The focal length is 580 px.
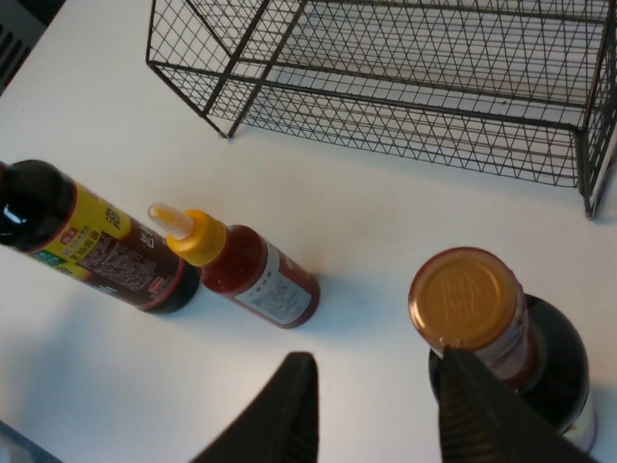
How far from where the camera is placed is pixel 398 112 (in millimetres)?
516

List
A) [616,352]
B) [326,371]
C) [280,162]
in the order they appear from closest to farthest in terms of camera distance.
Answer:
[616,352], [326,371], [280,162]

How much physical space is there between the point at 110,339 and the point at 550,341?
1.383ft

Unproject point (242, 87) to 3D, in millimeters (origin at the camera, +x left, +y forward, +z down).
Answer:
(67, 604, -148)

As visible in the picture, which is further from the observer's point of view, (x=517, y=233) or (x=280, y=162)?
(x=280, y=162)

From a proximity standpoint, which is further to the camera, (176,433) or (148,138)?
(148,138)

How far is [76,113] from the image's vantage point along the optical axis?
69.7 cm

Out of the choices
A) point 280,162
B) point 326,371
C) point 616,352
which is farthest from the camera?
point 280,162

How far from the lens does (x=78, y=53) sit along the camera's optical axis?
2.462ft

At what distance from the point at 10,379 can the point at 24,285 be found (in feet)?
0.318

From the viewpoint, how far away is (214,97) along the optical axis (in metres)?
0.609

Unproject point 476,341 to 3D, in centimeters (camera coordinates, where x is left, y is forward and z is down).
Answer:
(-5.1, 17.3, 3.3)

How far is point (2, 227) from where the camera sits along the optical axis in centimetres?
39.2

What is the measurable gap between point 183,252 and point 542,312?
216 mm

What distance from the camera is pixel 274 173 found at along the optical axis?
0.544m

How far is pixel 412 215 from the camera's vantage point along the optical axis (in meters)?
0.474

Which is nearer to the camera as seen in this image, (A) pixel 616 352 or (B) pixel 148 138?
(A) pixel 616 352

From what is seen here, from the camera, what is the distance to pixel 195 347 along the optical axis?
1.665 feet

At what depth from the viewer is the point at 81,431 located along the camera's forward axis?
0.519 m

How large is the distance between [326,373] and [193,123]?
30.5 centimetres

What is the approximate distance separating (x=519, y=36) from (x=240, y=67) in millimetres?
283

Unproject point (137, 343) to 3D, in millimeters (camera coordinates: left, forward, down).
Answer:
(152, 533, 100)

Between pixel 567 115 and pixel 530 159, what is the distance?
1.79 inches
